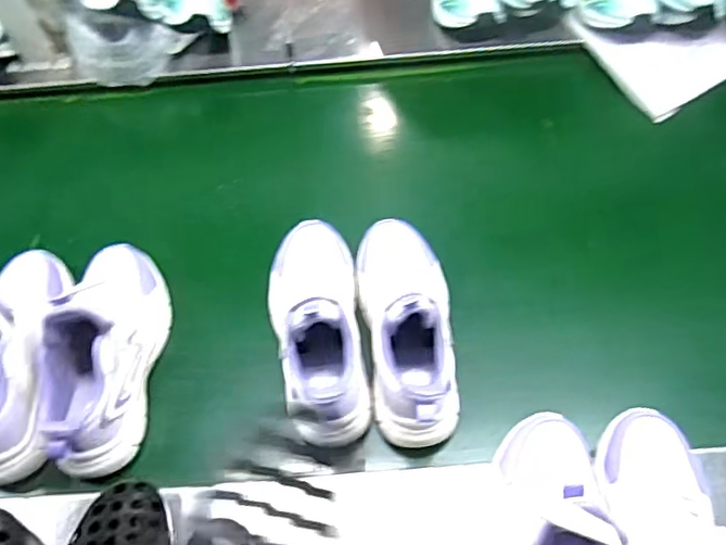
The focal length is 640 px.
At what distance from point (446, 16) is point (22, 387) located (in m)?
0.70

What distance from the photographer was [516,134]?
0.87 metres

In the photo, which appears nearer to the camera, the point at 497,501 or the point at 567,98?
the point at 497,501

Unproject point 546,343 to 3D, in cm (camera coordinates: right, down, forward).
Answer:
(23.8, 9.2, 82.8)

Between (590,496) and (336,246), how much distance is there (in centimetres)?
35.5

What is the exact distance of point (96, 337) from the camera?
1.991 ft

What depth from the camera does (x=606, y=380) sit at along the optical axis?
2.629 ft

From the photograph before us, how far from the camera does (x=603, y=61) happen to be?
0.86 m

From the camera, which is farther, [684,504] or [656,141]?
[656,141]

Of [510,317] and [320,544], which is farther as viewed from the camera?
[510,317]

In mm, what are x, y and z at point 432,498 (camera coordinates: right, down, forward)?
(62, 202, 570)

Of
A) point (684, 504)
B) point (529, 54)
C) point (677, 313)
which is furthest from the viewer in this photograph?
point (529, 54)

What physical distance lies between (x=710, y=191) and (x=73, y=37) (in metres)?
0.86

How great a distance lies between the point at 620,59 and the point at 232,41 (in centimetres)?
53.9

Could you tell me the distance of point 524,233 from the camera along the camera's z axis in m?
0.84

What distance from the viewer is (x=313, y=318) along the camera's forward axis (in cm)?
58.1

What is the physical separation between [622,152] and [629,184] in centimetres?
4.5

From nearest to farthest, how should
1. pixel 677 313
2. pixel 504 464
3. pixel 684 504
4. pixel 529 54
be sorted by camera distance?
1. pixel 684 504
2. pixel 504 464
3. pixel 677 313
4. pixel 529 54

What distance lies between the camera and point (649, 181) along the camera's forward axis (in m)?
0.81

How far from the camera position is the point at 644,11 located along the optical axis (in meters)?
0.82

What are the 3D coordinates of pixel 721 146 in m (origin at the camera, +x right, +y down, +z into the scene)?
(0.465, -0.164, 0.829)

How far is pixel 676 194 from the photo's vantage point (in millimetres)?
809

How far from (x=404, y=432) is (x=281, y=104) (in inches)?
22.72
